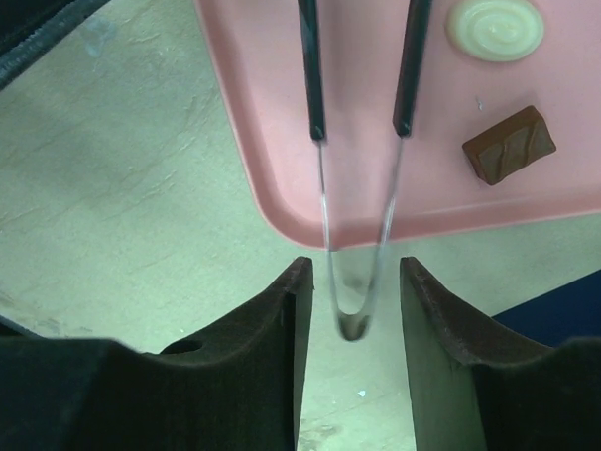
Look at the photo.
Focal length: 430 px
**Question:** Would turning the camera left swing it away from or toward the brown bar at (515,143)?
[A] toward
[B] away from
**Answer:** B

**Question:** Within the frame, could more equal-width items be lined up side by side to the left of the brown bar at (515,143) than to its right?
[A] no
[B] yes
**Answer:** B

